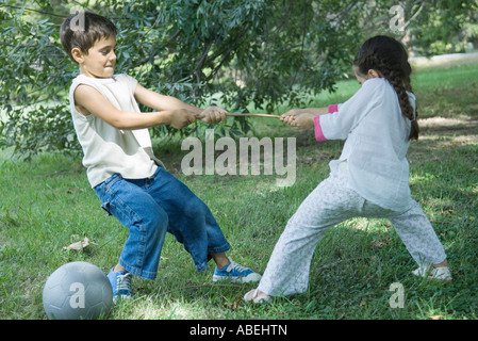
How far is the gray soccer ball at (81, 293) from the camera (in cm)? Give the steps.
Edge pixels: (42, 293), (112, 293)
Real span ≈ 34.4 cm
Span in pixels = 112 − 42 = 70 px
Focal length ≈ 550 px
Distance from the camera = focal length × real span / span in pixels = 550 × 34.4 / 70 = 270.3 cm
